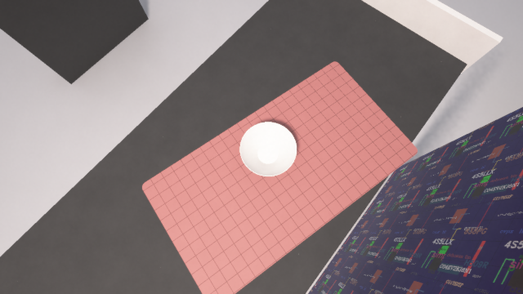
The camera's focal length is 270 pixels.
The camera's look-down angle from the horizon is 72 deg.
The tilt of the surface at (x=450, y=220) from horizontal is 90 deg.
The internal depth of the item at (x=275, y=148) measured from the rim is 5.1 cm.
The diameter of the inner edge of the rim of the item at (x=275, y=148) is 14.6 cm.
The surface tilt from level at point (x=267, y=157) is 0 deg.
